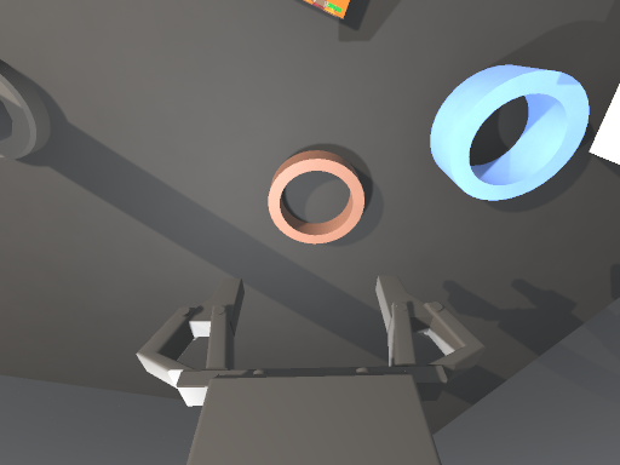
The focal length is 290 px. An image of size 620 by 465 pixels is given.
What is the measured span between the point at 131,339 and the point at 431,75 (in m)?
0.542

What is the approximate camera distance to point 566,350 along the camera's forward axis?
1611 millimetres

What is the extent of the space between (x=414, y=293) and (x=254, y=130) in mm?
304

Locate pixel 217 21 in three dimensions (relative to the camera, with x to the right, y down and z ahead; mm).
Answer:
(-74, -168, 227)

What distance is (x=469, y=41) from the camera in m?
0.237

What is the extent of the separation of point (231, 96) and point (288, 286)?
0.244 metres

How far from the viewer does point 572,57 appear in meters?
0.244

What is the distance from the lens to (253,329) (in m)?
0.448

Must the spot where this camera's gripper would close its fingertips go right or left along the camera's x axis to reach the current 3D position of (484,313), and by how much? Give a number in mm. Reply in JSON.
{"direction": "right", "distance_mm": 265}

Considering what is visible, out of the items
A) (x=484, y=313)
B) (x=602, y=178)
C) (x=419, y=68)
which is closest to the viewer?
(x=419, y=68)

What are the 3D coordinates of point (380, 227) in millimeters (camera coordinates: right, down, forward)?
(85, -7, 340)

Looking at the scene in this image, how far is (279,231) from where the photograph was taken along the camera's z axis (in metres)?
0.343

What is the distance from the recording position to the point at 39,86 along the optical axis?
25.1cm

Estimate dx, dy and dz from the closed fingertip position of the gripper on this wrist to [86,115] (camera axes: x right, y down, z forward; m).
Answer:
(-0.208, -0.135, 0.121)

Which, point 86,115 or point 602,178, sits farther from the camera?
point 602,178

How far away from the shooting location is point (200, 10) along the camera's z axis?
22.3cm

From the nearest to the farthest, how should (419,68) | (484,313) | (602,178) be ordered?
(419,68), (602,178), (484,313)

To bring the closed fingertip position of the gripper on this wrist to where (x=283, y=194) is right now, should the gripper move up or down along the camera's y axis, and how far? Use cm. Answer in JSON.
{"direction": "up", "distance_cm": 6.9}

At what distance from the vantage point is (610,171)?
0.304 metres

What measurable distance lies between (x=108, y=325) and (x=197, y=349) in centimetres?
13.9

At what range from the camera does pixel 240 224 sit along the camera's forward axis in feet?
1.102

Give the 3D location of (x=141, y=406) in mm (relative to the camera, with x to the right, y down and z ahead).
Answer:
(-1136, 1169, 1917)

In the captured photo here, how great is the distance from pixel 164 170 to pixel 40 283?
268mm

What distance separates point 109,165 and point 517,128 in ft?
1.344

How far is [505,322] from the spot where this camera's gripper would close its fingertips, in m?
0.444

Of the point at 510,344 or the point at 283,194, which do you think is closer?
the point at 283,194
